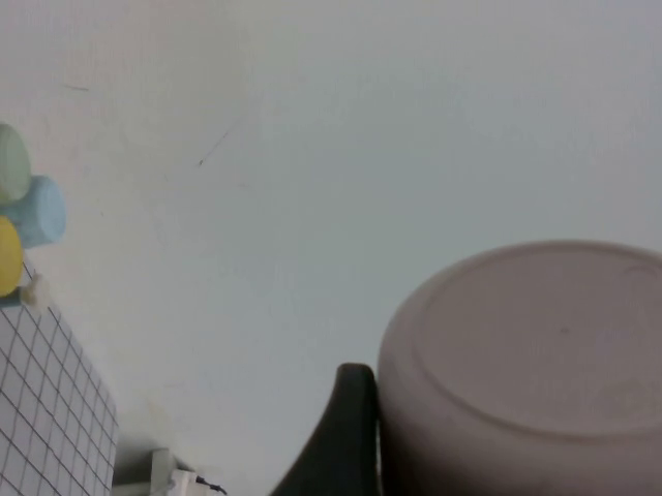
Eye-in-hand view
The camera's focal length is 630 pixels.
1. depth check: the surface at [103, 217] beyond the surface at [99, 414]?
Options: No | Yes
No
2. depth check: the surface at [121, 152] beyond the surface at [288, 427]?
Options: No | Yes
No
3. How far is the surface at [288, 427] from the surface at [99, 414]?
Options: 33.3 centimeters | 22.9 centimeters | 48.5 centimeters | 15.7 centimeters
22.9 centimeters
